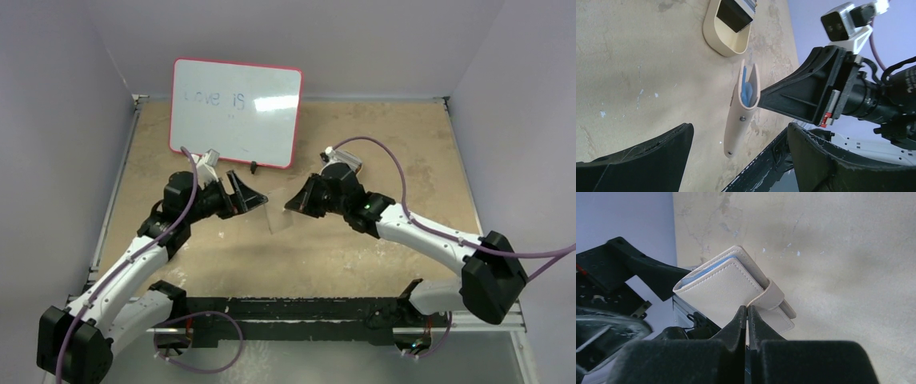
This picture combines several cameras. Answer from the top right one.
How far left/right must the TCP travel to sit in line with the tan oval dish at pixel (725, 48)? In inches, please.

1.6 in left

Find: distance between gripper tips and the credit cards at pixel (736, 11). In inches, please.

12.2 in

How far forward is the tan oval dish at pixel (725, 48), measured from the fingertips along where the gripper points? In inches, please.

9.1 in

